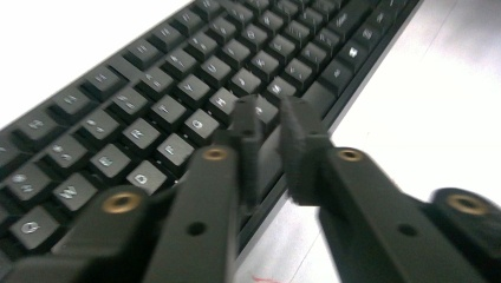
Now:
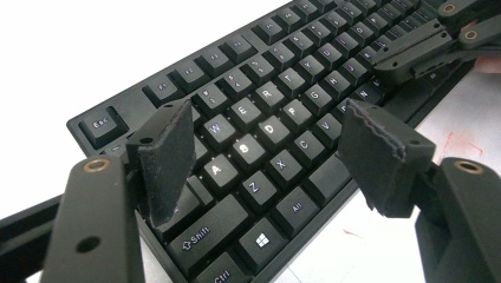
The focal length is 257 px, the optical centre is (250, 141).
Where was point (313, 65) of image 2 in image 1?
[196, 87]
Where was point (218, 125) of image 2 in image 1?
[72, 188]
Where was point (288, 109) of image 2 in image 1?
[165, 147]
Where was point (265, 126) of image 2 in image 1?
[134, 176]
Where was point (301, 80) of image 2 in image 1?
[181, 108]
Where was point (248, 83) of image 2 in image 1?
[114, 125]
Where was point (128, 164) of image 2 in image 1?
on the gripper
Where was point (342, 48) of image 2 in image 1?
[231, 60]
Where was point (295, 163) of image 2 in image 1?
hidden
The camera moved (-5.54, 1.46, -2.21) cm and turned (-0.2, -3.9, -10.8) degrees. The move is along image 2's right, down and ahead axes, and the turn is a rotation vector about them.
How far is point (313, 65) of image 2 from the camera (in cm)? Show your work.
In image 1: (196, 87)
Lens distortion: small
With the camera's turn undone = (196, 87) rotated by (0.2, 3.9, 10.8) degrees = (225, 79)
Parallax in x = 225 − 313 = -88 px
Pixels from centre = 225 − 250 = -25 px
Depth = (focal length × move right − pixels from centre × move ahead) / parallax = (257 × (-5.54) − (-25) × (-2.21)) / (-88) = (-1423.78 − 55.25) / (-88) = -1479.03 / (-88) = 16.8 cm
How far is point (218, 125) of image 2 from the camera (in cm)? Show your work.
In image 1: (72, 188)
Lens distortion: small
With the camera's turn undone = (72, 188) rotated by (0.2, 3.9, 10.8) degrees = (92, 154)
Parallax in x = 92 − 218 = -126 px
Pixels from centre = 92 − 250 = -158 px
Depth = (focal length × move right − pixels from centre × move ahead) / parallax = (257 × (-5.54) − (-158) × (-2.21)) / (-126) = (-1423.78 − 349.18) / (-126) = -1772.96 / (-126) = 14.1 cm
